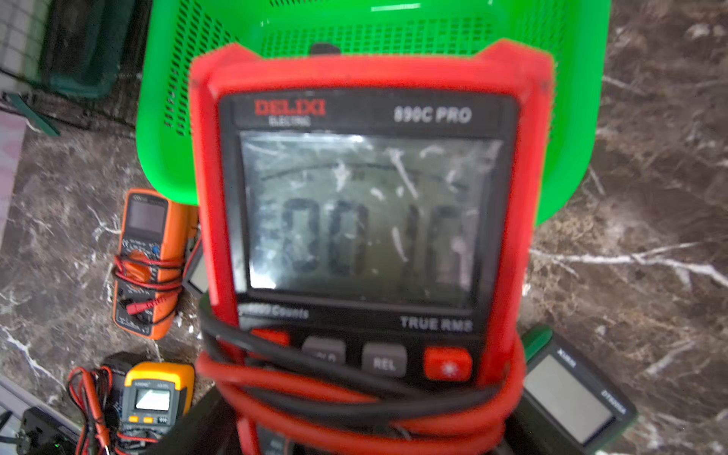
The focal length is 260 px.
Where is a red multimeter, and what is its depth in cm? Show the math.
Location: (370, 165)
Edge pixels: (200, 219), (534, 215)
Size in the image = sqrt((534 - 200)**2 + (219 - 215)**2) = 334 px
Actual size ~ 8.0 cm
Depth = focal length * actual size / size in the image = 260 * 8.0 / 334 = 6.2 cm
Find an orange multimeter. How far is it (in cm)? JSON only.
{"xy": [160, 223], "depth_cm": 31.1}
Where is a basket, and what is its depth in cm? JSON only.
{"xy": [276, 27], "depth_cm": 31.9}
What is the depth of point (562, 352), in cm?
21.5
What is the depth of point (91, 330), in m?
0.390
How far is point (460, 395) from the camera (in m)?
0.061
